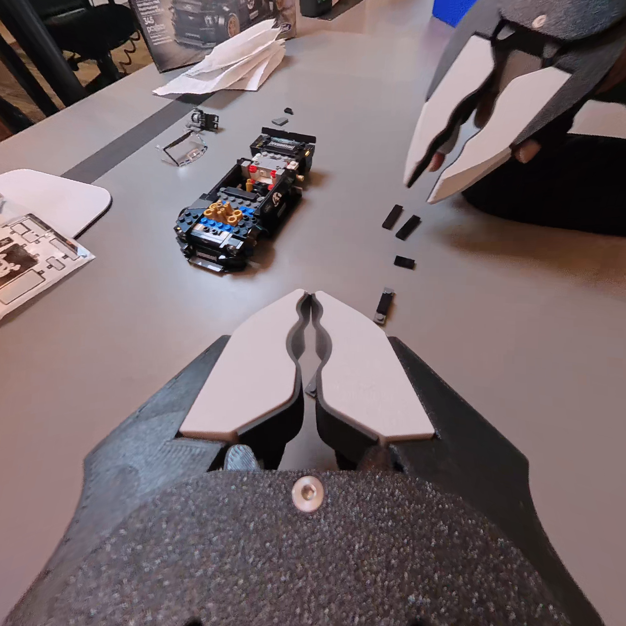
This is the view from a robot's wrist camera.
Q: Work out how far the small black assembly seen at (205, 118) is from the camera's viewpoint. Report lengths in centimeters. Roughly is fine.
A: 34 centimetres
Q: Where along the depth axis is the table seen at (135, 321), counting from the camera, in centimeters? Roughly is fine.
A: 20 centimetres
Q: Report the depth value at the sticker sheet seen at (30, 260). Report lengths in centimeters. Roughly is fine.
A: 23 centimetres
